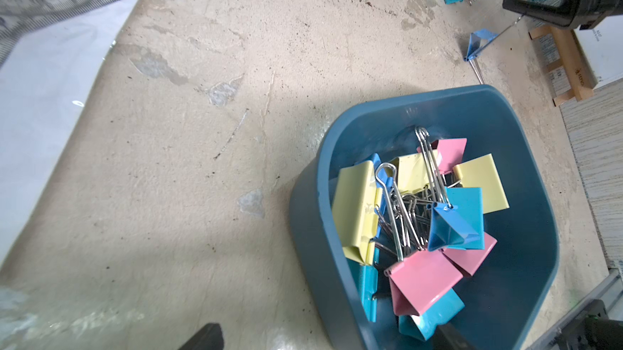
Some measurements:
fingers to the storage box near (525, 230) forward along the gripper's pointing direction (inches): 4.8
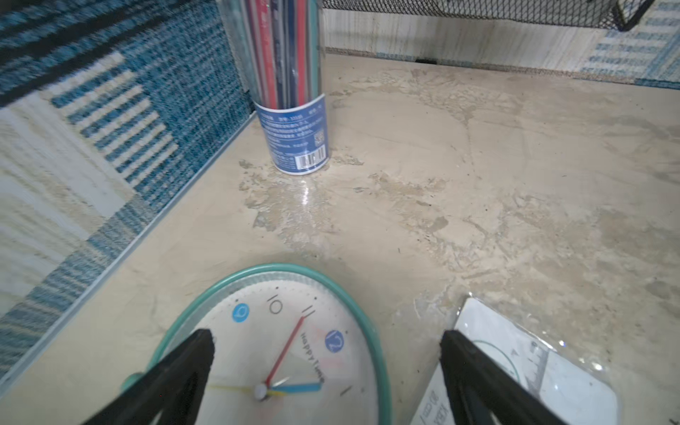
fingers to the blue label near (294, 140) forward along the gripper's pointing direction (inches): 6.5
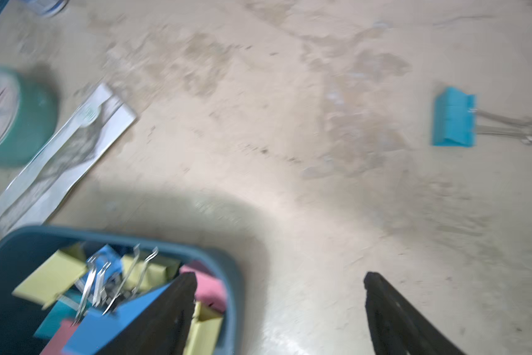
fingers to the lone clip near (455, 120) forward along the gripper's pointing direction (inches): 5.4
